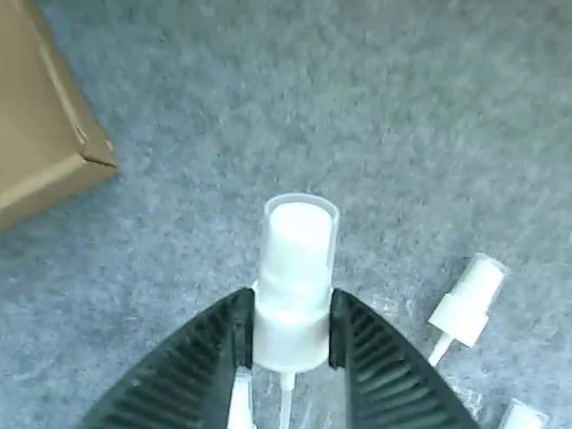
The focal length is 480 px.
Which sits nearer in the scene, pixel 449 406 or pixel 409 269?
pixel 449 406

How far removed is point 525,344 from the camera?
238 millimetres

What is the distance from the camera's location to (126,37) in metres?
0.248

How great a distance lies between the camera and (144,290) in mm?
245

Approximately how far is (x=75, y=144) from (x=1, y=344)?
0.106m

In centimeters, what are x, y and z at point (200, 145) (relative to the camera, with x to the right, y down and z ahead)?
(-4.3, -3.5, 24.5)

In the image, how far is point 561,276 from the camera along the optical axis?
9.36 inches

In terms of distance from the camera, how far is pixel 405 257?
24.1 cm

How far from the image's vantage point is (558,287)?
238mm

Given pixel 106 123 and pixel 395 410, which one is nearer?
pixel 395 410

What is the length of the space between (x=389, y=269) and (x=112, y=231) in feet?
0.459

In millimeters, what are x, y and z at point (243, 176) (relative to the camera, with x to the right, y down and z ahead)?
(-21, -19, 244)

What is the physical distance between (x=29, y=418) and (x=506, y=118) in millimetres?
281

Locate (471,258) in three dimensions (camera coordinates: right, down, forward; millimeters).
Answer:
(93, 22, 239)

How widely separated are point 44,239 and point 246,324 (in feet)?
0.553

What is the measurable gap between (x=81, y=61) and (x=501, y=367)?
26.0 centimetres

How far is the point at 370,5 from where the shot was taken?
24.3 cm

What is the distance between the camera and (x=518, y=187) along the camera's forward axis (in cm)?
23.9

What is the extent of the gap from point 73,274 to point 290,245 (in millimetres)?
170

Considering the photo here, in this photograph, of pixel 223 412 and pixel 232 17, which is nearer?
pixel 223 412

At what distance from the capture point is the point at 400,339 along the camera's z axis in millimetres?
108
